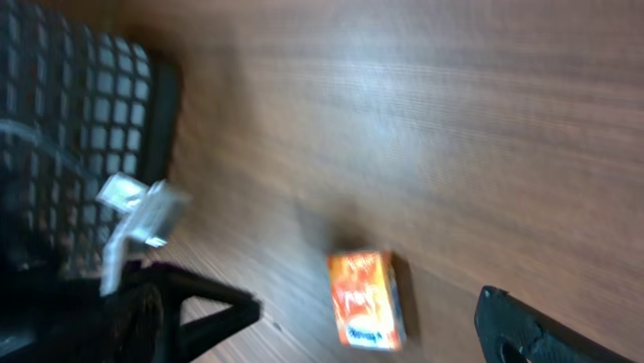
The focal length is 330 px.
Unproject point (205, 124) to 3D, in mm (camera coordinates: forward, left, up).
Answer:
(433, 150, 75)

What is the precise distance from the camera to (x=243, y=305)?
0.841 ft

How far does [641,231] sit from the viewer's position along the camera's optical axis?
0.179 meters

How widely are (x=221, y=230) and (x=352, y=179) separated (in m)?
0.204

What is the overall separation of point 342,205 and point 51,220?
14.66 inches

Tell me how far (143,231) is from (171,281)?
0.040 m

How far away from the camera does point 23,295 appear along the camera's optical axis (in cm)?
18.8

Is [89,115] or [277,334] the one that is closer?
[277,334]

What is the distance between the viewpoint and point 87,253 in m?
0.457

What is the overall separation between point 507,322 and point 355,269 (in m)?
0.184

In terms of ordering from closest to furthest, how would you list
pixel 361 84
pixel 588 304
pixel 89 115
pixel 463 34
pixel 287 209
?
1. pixel 588 304
2. pixel 463 34
3. pixel 361 84
4. pixel 287 209
5. pixel 89 115

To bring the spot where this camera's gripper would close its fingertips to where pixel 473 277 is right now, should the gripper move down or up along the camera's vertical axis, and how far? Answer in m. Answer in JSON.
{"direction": "down", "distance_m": 0.034}

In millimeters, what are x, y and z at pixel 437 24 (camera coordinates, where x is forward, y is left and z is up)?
(246, -90, 119)

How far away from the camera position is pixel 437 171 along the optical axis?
0.811 feet

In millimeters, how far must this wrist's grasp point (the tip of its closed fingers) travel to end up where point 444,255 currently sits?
178

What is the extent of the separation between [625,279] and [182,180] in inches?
18.45

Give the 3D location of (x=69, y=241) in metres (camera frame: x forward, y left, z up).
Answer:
(0.433, 0.333, -0.081)

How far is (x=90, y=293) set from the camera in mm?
207

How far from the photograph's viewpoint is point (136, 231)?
0.689ft

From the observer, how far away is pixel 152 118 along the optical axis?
458 mm

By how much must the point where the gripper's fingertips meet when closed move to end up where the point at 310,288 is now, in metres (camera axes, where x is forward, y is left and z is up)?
(0.230, 0.008, -0.072)

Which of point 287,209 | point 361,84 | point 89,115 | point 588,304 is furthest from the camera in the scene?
point 89,115

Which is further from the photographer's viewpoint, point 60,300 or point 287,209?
point 287,209

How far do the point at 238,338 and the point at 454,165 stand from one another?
0.321 meters

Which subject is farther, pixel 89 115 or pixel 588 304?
pixel 89 115

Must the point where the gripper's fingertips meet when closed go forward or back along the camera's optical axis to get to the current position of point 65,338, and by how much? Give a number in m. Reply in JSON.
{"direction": "back", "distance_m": 0.033}

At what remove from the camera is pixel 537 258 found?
0.208m
